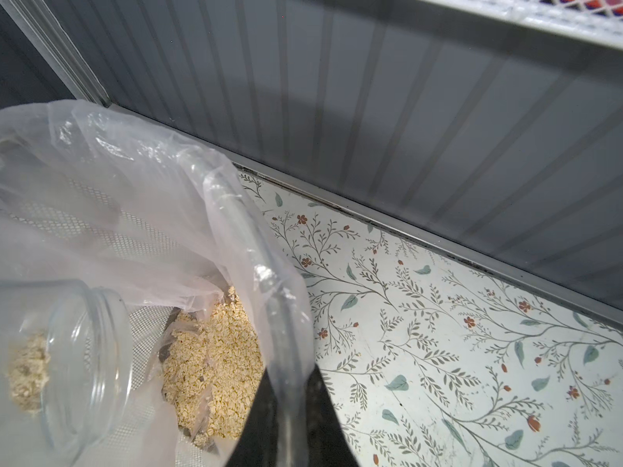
If I'm looking through this camera, how far away is the liner at x=115, y=174, in cm? 14.7 cm
If I drew a straight line from point x=231, y=128 to the liner at x=115, y=174, how long would it be, in cm? 37.2 cm
What's the range from the camera to point x=512, y=450, in cm? 35.2 cm
How far does the camera sit from point x=213, y=426, in cm? 29.8 cm
